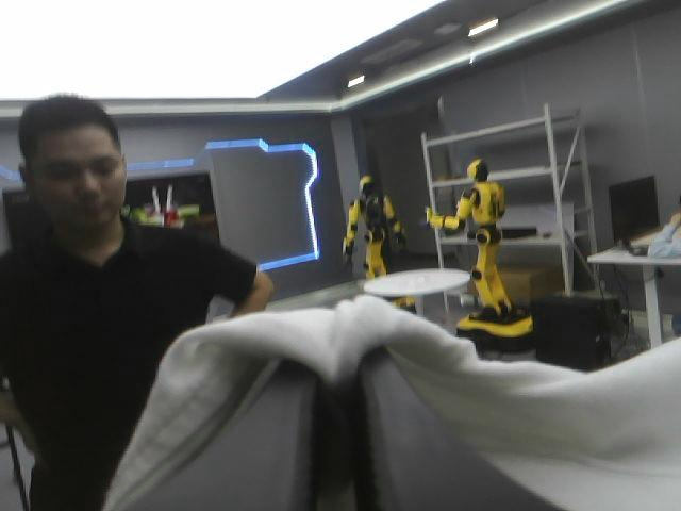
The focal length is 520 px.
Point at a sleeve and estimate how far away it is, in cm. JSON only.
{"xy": [228, 274], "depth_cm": 116.2}
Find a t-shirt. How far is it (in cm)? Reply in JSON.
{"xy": [88, 330], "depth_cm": 95.9}
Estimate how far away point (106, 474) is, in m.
1.033
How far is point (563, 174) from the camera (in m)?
4.171
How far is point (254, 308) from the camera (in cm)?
120.7
